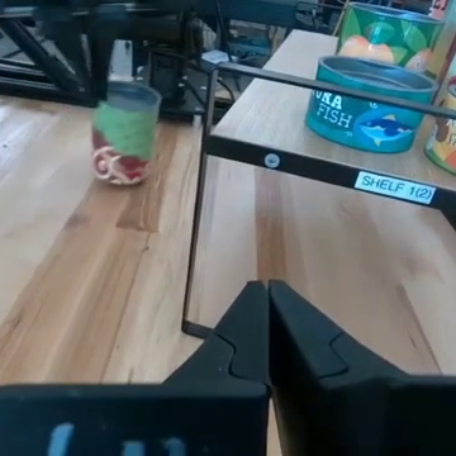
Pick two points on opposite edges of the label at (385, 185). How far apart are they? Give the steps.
True span ~ 3.6 cm
Edges: (357, 179), (432, 196)
Span in pixels = sqrt((432 - 357)**2 + (196 - 179)**2) = 77 px
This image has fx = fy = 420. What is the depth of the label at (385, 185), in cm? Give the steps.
Depth = focal length * true span / span in pixels = 420 * 3.6 / 77 = 19.6 cm
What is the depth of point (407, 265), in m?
0.391
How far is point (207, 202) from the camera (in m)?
0.436
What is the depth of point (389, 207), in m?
0.483
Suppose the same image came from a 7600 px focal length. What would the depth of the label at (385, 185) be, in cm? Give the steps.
Depth = focal length * true span / span in pixels = 7600 * 3.6 / 77 = 355.3 cm
